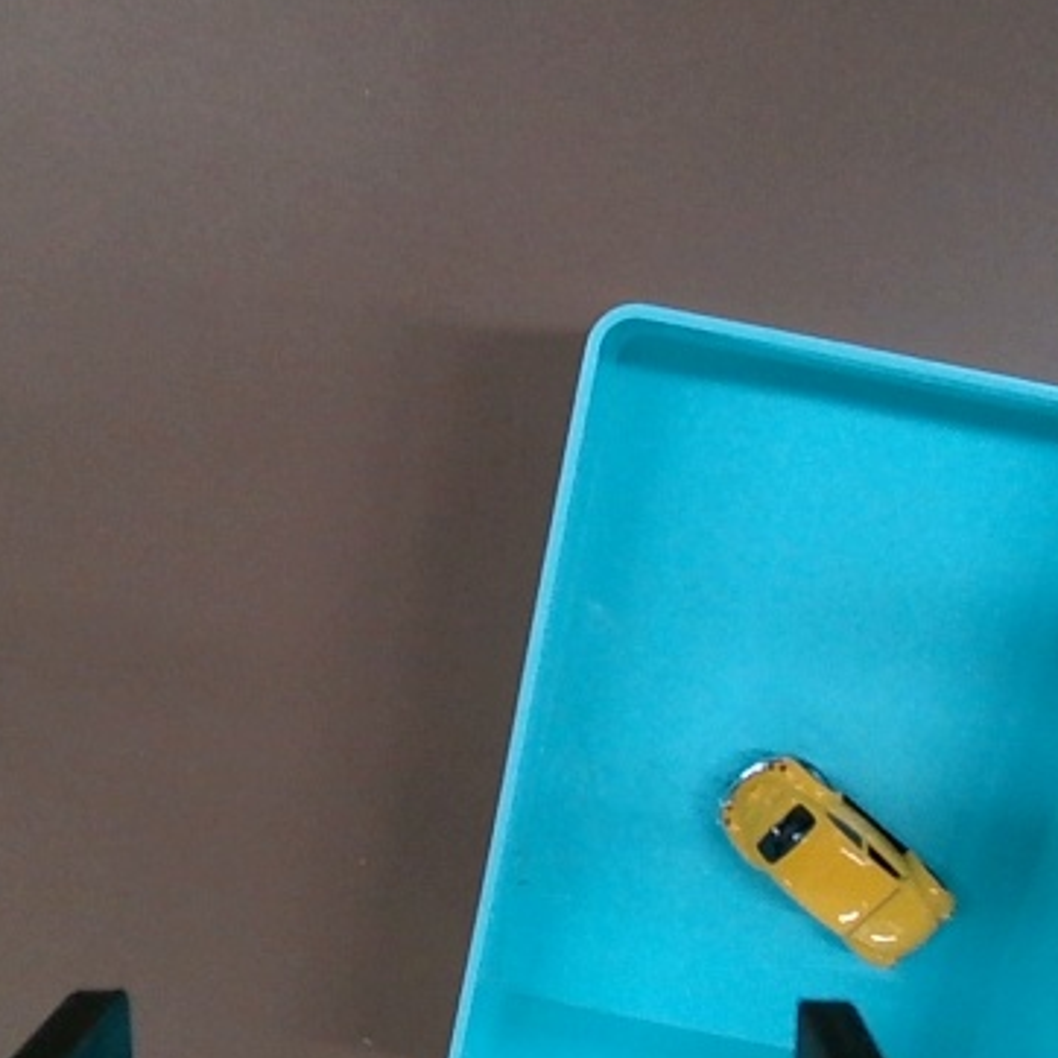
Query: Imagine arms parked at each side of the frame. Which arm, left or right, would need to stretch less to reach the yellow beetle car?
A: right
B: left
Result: A
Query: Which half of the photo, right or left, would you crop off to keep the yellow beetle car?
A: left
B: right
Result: A
